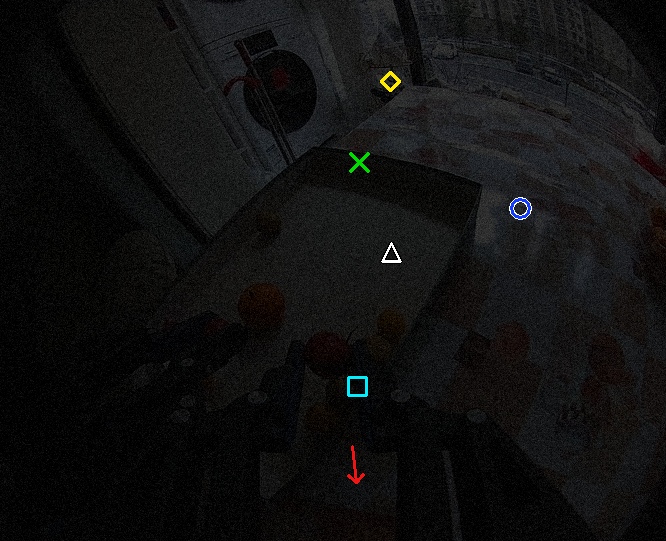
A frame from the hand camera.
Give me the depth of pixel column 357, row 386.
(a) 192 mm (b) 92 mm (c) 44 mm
b
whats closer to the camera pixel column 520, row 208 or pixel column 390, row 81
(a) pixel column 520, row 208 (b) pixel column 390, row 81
a
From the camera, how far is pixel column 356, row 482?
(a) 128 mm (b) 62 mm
a
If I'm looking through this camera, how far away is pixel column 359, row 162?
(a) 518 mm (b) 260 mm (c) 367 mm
b
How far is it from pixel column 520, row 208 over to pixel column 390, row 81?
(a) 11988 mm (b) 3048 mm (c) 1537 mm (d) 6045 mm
c
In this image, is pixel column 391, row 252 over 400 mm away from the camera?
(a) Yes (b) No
b
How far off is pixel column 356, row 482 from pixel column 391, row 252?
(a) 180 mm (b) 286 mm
a
